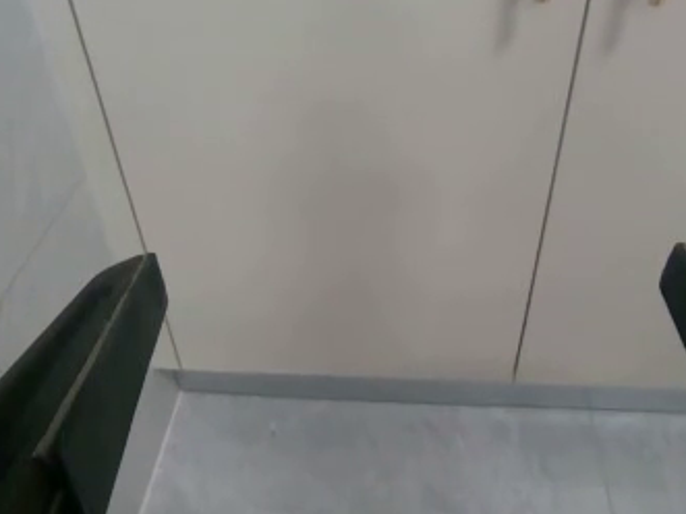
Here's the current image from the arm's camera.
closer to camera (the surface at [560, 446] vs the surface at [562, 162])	the surface at [562, 162]
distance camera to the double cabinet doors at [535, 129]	581 mm
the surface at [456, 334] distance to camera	744 mm
